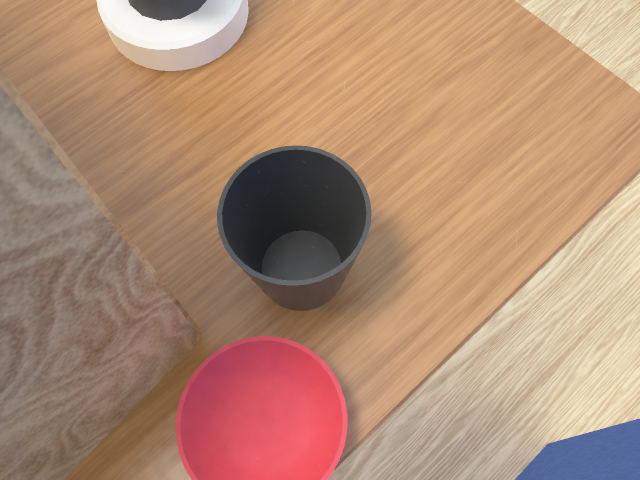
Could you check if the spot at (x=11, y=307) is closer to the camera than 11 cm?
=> no
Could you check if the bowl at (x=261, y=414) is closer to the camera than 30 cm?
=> no
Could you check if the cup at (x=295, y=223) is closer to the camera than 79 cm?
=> yes
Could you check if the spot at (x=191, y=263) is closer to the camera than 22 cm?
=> no
